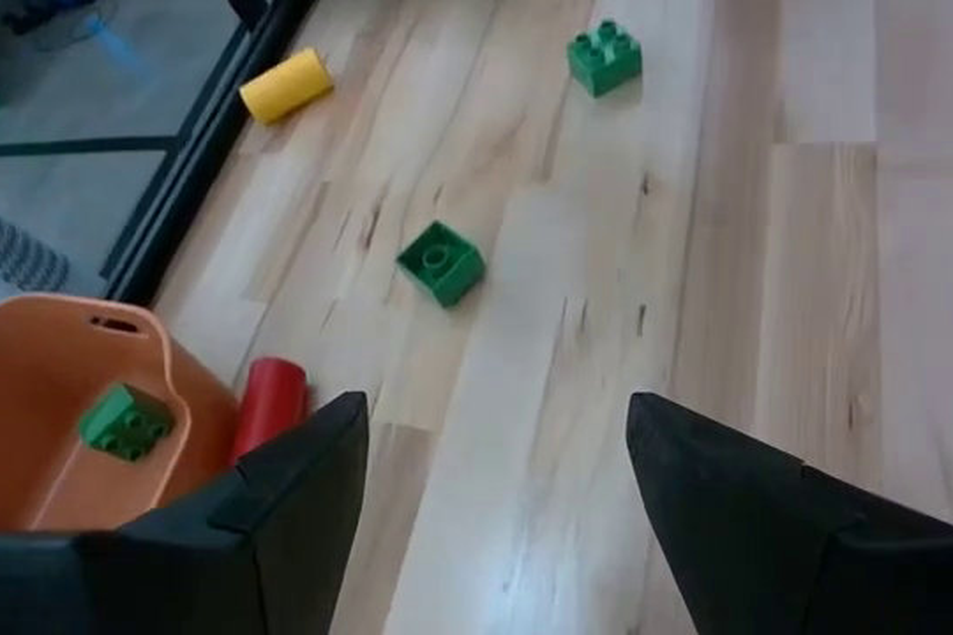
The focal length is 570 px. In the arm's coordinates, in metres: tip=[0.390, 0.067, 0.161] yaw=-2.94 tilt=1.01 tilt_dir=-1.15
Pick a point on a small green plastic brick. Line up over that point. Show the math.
Small green plastic brick: at (440, 258)
Going straight down, the gripper lands at: (599, 579)
Gap right in the image ≈ -0.056 m
Gap up in the image ≈ 0.155 m
Image right, in the arm's axes = (cos(yaw), sin(yaw)) = (cos(-2.94), sin(-2.94)) = (-0.980, -0.200)
Image up, in the arm's axes = (-sin(yaw), cos(yaw)) = (0.200, -0.980)
Move = gap right × image right + gap up × image up = -0.056 × (-0.980, -0.200) + 0.155 × (0.200, -0.980) = (0.086, -0.141) m
Target = tip + move = (0.390, 0.067) + (0.086, -0.141) = (0.476, -0.074) m
Length of the move = √(0.086² + (-0.141)²) = 0.165 m
Lined up before the move (within 0.02 m)? 0.165 ≥ 0.02, so no
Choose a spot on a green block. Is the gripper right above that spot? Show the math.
Green block: at (126, 422)
Going straight down, the gripper lands at: (599, 579)
Gap right in the image ≈ -0.222 m
Gap up in the image ≈ 0.080 m
Image right, in the arm's axes = (cos(yaw), sin(yaw)) = (cos(-2.94), sin(-2.94)) = (-0.980, -0.200)
Image up, in the arm's axes = (-sin(yaw), cos(yaw)) = (0.200, -0.980)
Move = gap right × image right + gap up × image up = -0.222 × (-0.980, -0.200) + 0.080 × (0.200, -0.980) = (0.234, -0.034) m
Target = tip + move = (0.390, 0.067) + (0.234, -0.034) = (0.624, 0.033) m
Length of the move = √(0.234² + (-0.034)²) = 0.236 m
Lined up (within 0.02 m)? 0.236 ≥ 0.02, so no
